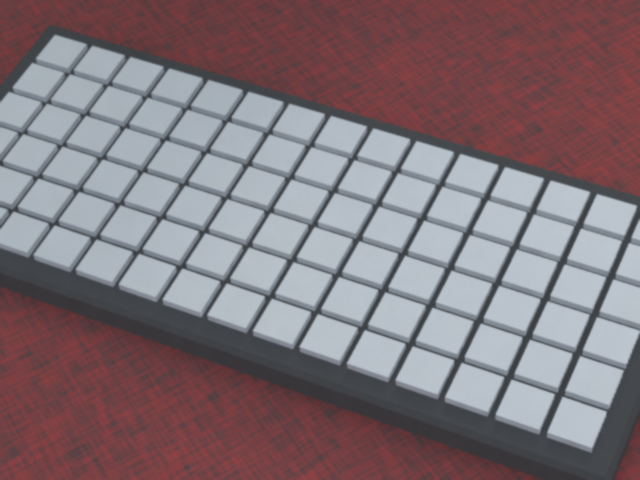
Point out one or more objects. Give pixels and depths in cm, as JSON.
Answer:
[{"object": "keyboard", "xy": [326, 253], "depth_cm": 60.1}]

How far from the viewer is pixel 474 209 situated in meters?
0.611

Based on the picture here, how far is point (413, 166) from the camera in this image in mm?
627

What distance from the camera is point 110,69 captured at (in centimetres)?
67.3

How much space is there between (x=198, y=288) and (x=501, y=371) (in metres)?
0.118

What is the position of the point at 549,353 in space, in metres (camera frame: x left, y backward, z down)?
(-0.083, -0.566, 0.041)

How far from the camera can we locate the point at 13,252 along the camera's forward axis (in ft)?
2.013

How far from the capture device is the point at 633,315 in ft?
1.885

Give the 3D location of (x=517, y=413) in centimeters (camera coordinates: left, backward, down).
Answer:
(-6.9, -55.0, 6.1)

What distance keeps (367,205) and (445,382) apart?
8.7cm

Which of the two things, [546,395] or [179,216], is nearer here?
[546,395]

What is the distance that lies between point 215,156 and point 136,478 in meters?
0.143

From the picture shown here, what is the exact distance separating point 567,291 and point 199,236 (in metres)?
0.144

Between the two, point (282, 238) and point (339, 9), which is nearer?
point (282, 238)

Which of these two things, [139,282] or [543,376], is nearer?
[543,376]

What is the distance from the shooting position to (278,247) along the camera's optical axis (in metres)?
0.604

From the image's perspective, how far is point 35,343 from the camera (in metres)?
0.602

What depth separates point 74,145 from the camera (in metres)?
0.646
